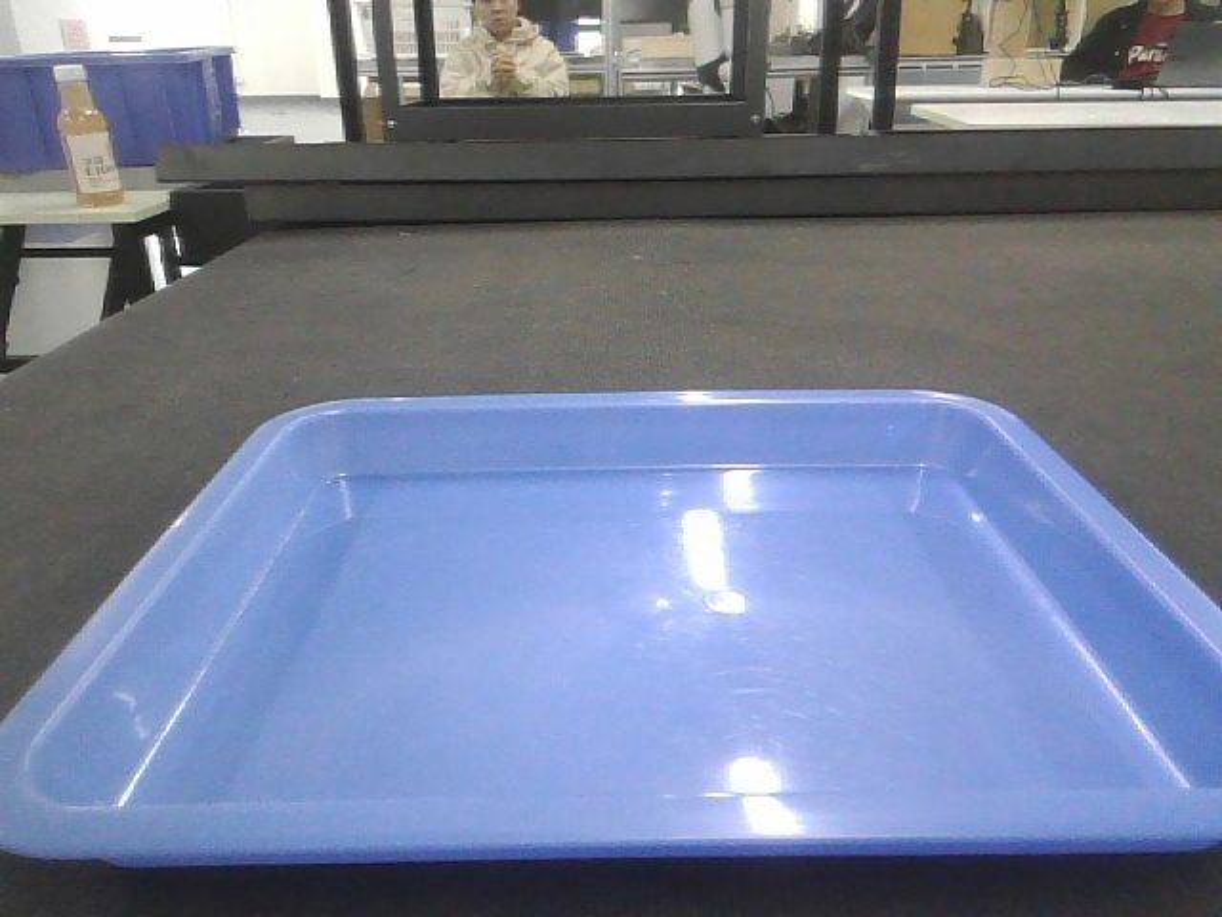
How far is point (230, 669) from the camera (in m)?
0.305
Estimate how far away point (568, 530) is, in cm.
38.5
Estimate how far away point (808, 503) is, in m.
0.402
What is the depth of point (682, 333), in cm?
63.7
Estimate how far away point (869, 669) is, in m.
0.298
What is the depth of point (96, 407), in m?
0.536
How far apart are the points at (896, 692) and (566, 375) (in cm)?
33.0
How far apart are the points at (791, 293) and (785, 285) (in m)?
0.024
